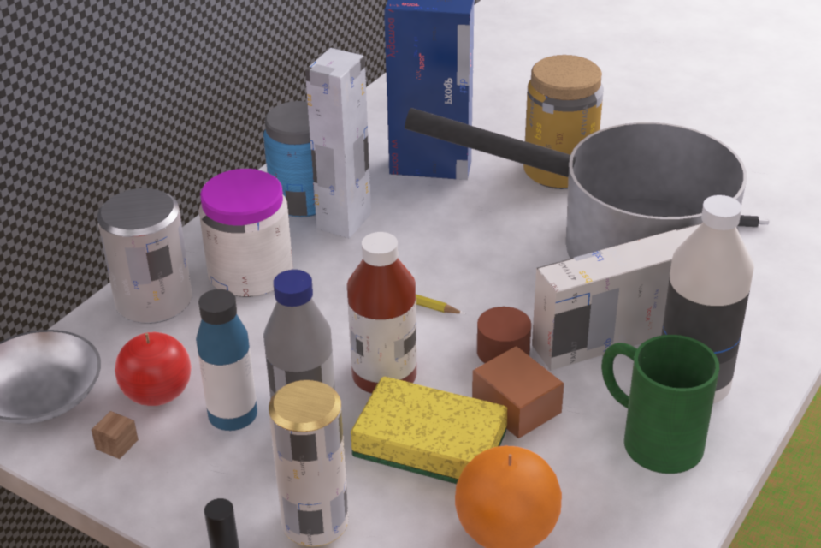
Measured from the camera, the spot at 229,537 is 96.4 cm away.
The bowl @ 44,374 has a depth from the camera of 114.8 cm.
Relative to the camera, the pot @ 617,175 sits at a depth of 133.1 cm.
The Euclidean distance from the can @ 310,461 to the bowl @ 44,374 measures 33.9 cm.
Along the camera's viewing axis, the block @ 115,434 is 105.8 cm out.
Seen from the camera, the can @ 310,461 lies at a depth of 93.1 cm.
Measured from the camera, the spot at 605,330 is 114.5 cm away.
